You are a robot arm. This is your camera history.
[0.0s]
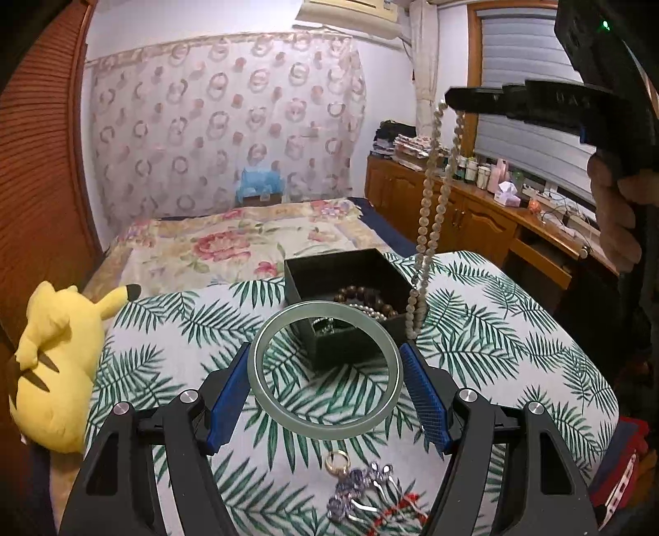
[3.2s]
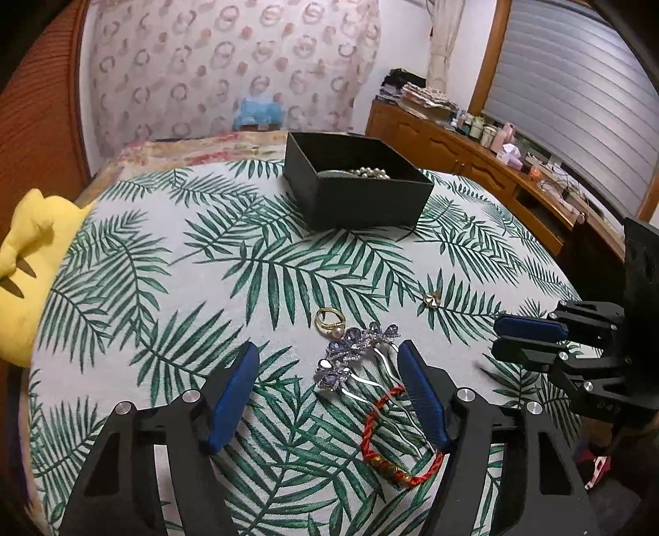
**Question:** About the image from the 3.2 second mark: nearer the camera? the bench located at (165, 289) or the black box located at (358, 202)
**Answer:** bench

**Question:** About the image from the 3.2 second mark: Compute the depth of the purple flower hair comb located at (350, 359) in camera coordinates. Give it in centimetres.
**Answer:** 14.6

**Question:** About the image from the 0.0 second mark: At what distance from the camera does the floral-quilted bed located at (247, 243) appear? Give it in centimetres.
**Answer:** 105.7

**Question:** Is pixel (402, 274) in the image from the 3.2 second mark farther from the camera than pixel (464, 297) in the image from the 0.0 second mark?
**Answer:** No.

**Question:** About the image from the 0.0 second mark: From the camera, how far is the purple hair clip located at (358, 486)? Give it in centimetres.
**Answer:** 15.2

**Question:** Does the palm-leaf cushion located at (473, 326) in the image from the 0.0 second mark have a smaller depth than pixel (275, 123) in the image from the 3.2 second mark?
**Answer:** Yes.

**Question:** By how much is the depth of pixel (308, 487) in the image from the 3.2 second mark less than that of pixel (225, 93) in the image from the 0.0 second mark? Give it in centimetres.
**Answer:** 130.6

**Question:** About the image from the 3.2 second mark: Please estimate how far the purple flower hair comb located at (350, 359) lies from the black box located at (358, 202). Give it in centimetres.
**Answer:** 14.1

